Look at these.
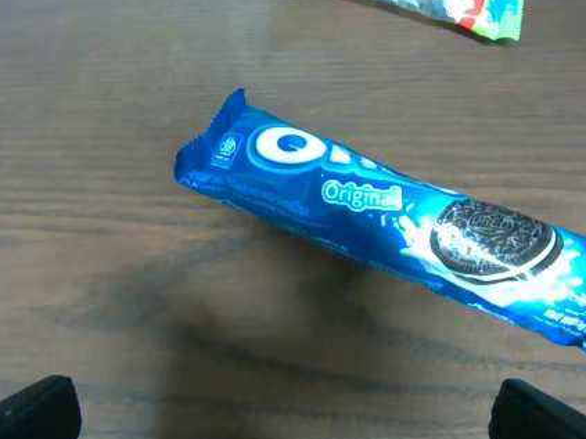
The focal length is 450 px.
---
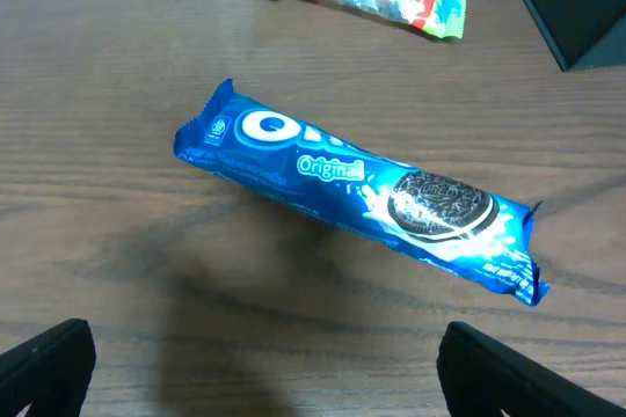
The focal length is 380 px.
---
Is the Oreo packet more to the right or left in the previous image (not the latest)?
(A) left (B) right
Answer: B
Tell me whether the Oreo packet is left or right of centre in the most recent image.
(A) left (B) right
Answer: B
